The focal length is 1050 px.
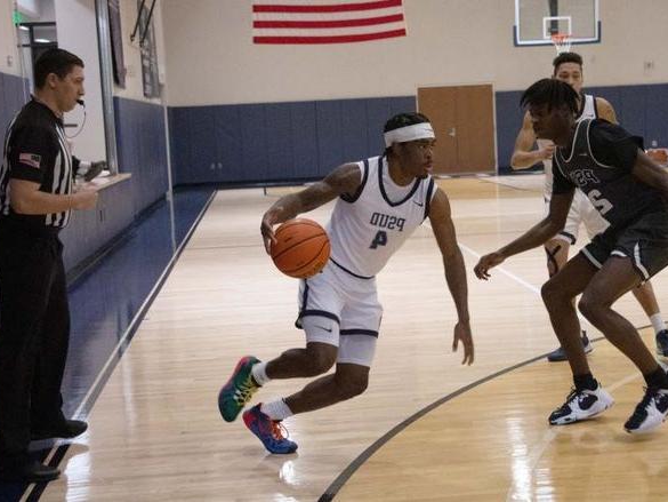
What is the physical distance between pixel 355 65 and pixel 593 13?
616 centimetres

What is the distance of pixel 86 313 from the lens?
8924 mm

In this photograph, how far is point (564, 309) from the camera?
4.93m

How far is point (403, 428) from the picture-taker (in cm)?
506

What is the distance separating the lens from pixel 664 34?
27.3 meters

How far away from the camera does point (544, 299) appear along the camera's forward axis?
499 centimetres

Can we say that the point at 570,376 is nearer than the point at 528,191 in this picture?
Yes

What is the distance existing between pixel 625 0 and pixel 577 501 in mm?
25233

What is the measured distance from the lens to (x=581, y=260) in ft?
16.2

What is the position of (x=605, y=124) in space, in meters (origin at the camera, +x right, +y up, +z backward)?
(1.23, 0.58, -4.75)

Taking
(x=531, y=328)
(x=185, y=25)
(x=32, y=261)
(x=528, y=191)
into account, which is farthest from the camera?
(x=185, y=25)

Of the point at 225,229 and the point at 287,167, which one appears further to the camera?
the point at 287,167

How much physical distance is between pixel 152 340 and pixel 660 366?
13.3ft

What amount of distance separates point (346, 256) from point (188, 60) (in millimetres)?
23535

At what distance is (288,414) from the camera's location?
471cm

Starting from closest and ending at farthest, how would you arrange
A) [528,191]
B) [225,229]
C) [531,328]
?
[531,328], [225,229], [528,191]

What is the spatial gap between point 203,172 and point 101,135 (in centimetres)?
1245

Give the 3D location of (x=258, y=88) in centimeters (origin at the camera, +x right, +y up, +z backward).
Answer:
(-196, 423, -2749)

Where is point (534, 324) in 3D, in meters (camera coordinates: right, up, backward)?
(1.45, -0.53, -7.58)

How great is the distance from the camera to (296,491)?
4215 mm

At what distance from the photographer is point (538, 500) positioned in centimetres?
394

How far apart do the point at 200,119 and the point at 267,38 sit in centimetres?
616
